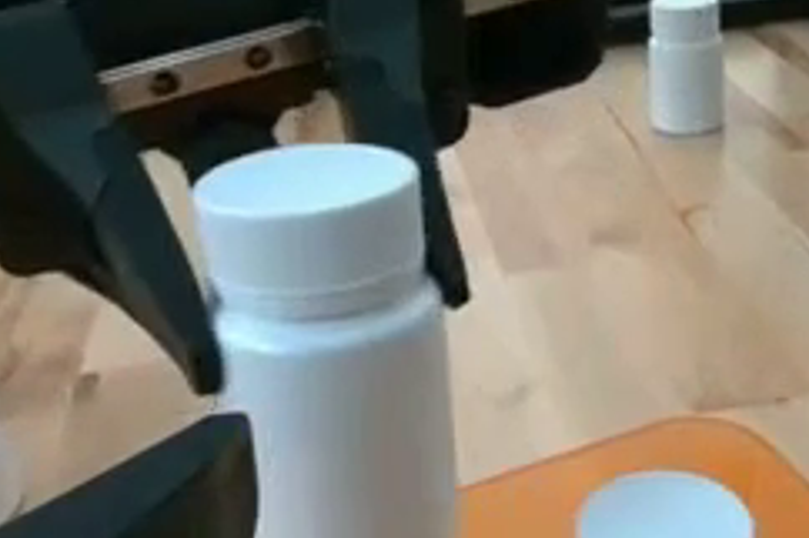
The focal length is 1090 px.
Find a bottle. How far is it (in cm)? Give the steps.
Location: (329, 385)
Edges: (226, 388), (447, 352)
Size in the image = √((447 - 226)² + (388 - 352)²) = 224 px
Physical size ≈ 3.4 cm
Distance from the camera = focal length · physical size / size in the image = 1090 · 3.4 / 224 = 16.5 cm
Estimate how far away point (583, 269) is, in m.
0.472
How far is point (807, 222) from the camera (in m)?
0.491
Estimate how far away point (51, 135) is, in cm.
17.8
